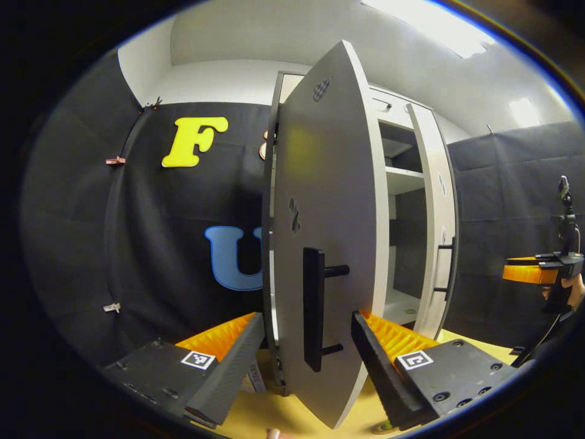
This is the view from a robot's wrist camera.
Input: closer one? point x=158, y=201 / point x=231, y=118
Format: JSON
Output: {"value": "point x=158, y=201"}
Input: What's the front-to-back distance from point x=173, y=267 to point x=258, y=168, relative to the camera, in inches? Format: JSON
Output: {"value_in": 7.4}
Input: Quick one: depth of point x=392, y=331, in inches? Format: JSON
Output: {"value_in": 3.6}
